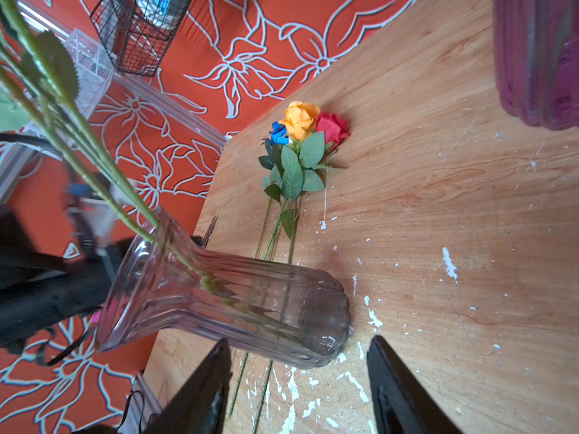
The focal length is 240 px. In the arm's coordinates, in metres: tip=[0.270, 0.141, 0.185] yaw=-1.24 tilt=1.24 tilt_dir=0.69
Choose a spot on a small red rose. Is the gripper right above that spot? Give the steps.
Small red rose: at (332, 124)
Going straight down, the gripper lands at: (453, 371)
Error right in the image: about -0.053 m
Error up in the image: about 0.302 m
Image right, in the arm's axes = (cos(yaw), sin(yaw)) = (cos(-1.24), sin(-1.24)) = (0.325, -0.946)
Image up, in the arm's axes = (-sin(yaw), cos(yaw)) = (0.946, 0.325)
Move = error right * image right + error up * image up = -0.053 * (0.325, -0.946) + 0.302 * (0.946, 0.325) = (0.268, 0.148) m
Goal = tip + move = (0.270, 0.141) + (0.268, 0.148) = (0.538, 0.289) m
Length of the move = sqrt(0.268^2 + 0.148^2) = 0.306 m
Lined up (within 0.02 m)? 0.306 >= 0.02, so no
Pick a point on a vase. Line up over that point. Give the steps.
Vase: at (274, 306)
Going straight down, the gripper lands at: (453, 371)
Error right in the image: about -0.099 m
Error up in the image: about 0.047 m
Image right, in the arm's axes = (cos(yaw), sin(yaw)) = (cos(-1.24), sin(-1.24)) = (0.325, -0.946)
Image up, in the arm's axes = (-sin(yaw), cos(yaw)) = (0.946, 0.325)
Move = error right * image right + error up * image up = -0.099 * (0.325, -0.946) + 0.047 * (0.946, 0.325) = (0.012, 0.109) m
Goal = tip + move = (0.270, 0.141) + (0.012, 0.109) = (0.282, 0.250) m
Length of the move = sqrt(0.012^2 + 0.109^2) = 0.110 m
Lined up to begin with (within 0.02 m)? 0.110 >= 0.02, so no
